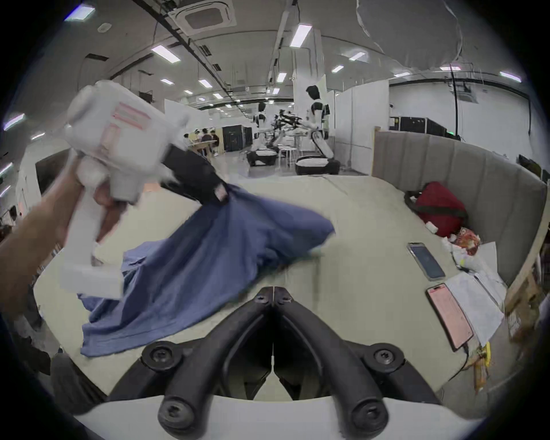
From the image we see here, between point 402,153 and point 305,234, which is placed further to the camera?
point 402,153

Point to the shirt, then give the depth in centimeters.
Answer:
(208,267), 27.8 centimeters

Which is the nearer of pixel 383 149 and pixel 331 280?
pixel 331 280

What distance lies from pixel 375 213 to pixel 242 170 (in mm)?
3528

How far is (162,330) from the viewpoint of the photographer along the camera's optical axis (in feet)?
0.647

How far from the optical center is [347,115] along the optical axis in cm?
271.2

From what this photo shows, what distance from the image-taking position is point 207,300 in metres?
0.257

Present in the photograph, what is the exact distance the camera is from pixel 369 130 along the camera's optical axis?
2.235m

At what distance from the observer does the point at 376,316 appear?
0.216m

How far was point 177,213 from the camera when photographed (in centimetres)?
62.2

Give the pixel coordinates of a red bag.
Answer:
(436, 208)

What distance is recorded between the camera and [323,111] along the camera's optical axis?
6.321ft

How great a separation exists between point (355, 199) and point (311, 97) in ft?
7.329

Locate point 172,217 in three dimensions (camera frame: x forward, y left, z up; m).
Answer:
(0.593, 0.429, 0.012)

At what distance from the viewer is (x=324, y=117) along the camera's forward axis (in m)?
2.062

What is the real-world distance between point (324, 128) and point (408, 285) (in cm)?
256.9

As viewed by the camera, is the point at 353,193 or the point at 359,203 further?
the point at 353,193

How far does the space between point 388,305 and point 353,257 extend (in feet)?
0.486

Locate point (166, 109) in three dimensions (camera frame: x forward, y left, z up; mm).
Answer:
(4692, 4466, 4575)
